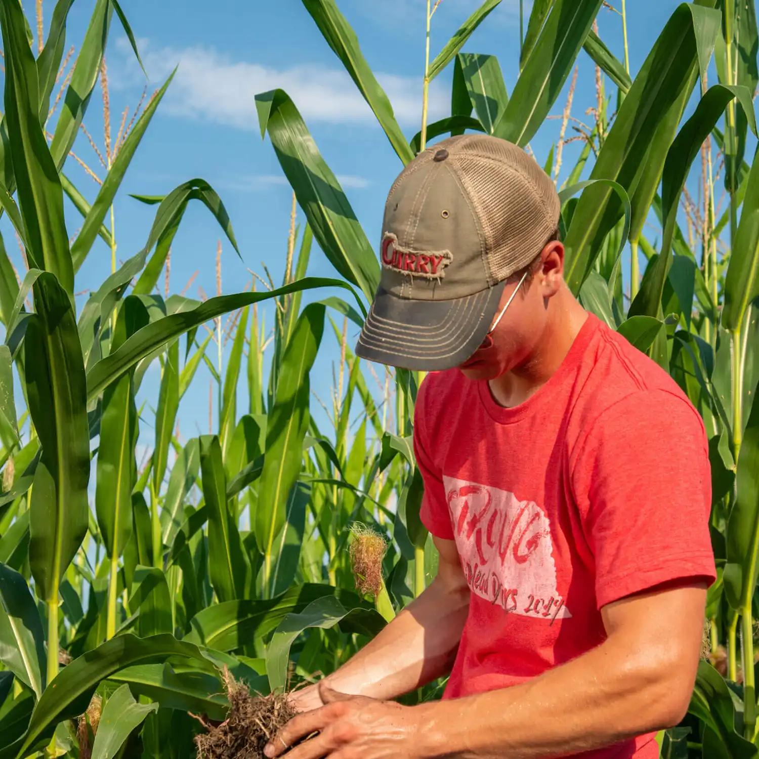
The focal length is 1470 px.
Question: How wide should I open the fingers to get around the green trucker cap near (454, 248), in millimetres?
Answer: About 150 millimetres.

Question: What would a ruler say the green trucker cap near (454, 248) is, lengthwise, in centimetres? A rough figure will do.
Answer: About 27 centimetres.

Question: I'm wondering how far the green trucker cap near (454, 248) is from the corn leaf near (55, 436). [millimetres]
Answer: About 685 millimetres.

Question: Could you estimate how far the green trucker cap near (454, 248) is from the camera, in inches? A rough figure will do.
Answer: About 62 inches.

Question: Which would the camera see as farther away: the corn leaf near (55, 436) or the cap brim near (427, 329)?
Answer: The corn leaf.

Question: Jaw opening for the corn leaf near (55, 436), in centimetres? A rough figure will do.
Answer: About 7 centimetres.

